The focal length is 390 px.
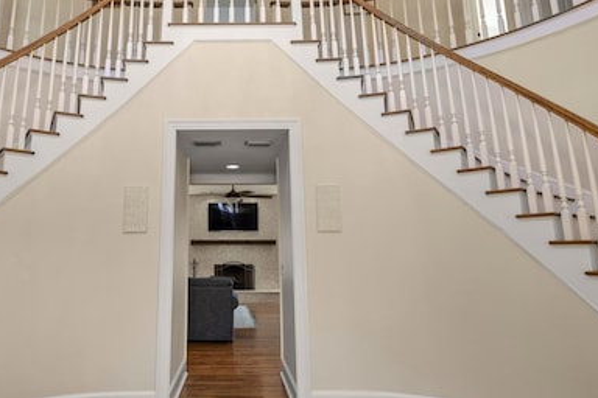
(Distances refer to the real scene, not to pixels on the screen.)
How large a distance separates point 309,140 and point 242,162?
5.39 ft

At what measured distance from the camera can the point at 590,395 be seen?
8.61 ft

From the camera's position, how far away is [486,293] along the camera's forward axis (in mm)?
2951

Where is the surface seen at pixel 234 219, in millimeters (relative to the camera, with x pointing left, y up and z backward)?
(1904, -551, -10928)

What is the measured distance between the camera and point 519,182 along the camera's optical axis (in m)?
2.99

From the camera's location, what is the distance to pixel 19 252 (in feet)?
8.16

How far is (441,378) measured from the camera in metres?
3.00

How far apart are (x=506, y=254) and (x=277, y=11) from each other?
2.53 metres

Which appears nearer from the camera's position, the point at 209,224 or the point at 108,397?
the point at 108,397

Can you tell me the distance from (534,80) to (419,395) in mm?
2811

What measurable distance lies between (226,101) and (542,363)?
2.74 meters

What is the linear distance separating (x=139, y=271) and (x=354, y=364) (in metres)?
1.70

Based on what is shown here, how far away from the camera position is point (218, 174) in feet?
18.2

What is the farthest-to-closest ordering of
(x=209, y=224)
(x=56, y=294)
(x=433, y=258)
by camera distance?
(x=209, y=224) → (x=433, y=258) → (x=56, y=294)

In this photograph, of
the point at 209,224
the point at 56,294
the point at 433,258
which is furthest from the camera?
the point at 209,224

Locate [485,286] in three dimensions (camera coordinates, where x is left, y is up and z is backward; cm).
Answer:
(-119, -57, -296)

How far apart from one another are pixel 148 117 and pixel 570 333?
10.3 ft

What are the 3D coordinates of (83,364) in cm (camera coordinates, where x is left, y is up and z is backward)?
(153, -116, -264)

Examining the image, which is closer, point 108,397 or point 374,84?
point 108,397

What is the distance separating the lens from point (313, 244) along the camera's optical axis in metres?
3.09

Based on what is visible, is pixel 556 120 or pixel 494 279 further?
pixel 556 120

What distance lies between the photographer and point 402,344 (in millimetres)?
3049

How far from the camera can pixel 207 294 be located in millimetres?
5035
